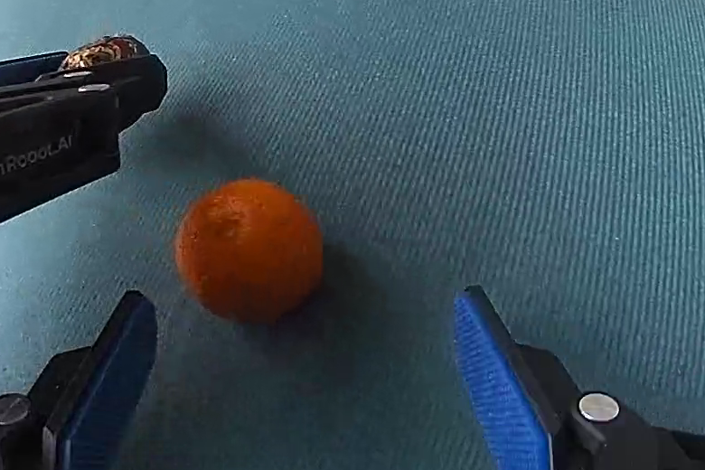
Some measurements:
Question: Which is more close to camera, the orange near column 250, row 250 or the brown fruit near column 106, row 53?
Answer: orange

